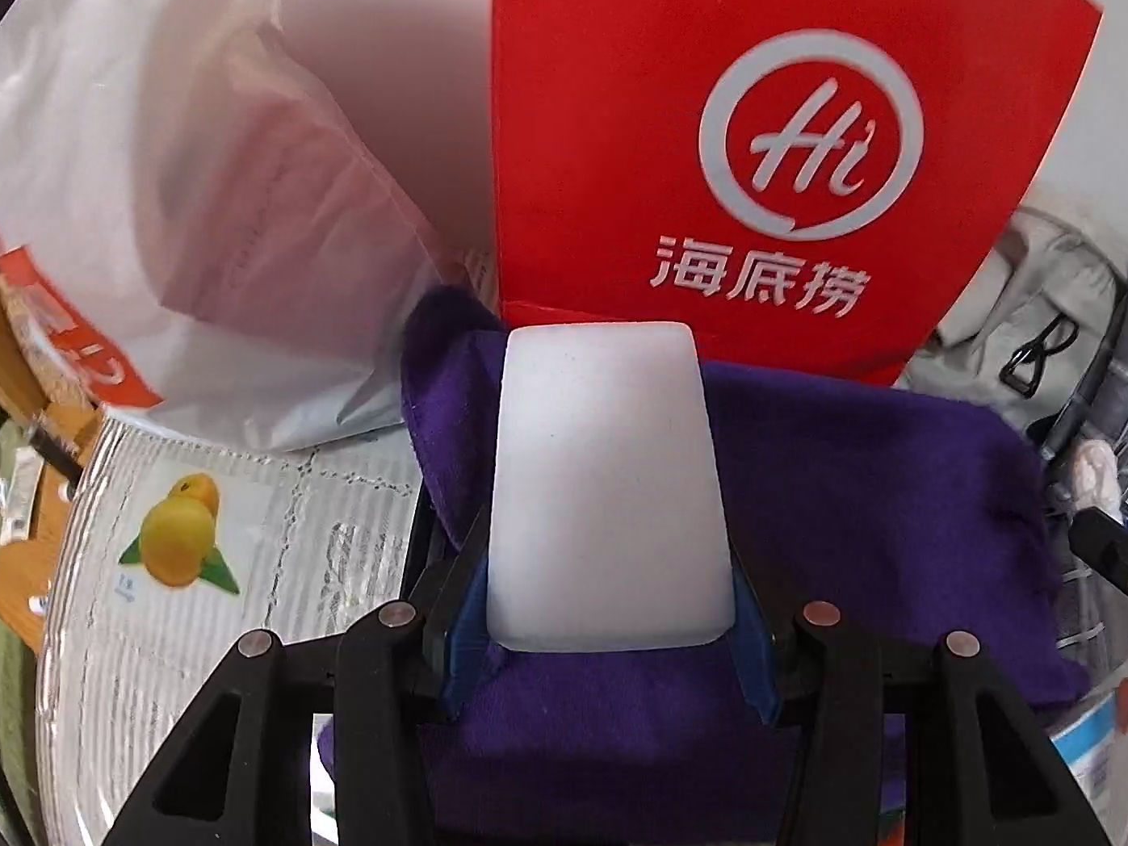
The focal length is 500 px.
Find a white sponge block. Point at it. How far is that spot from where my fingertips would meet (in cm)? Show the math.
Where the fingertips would meet: pixel (605, 522), depth ≈ 13.1 cm
White sponge block: pixel (608, 487), depth ≈ 10.4 cm
Forward = object depth - fingertip depth = 10.4 - 13.1 = -2.7 cm
Right of the fingertips ≈ 0.1 cm
Down from the fingertips ≈ -1.5 cm
Distance = √(forward² + right² + down²) = √((-2.7)² + 0.1² + (-1.5)²) = 3.1 cm
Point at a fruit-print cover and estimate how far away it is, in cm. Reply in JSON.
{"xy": [196, 559], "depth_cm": 17.1}
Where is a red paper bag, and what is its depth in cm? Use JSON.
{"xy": [737, 99], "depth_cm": 13.6}
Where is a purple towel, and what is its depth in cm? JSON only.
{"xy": [874, 503], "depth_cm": 23.9}
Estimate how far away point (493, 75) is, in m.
0.137
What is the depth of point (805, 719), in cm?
6.3
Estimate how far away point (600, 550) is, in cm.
9.6
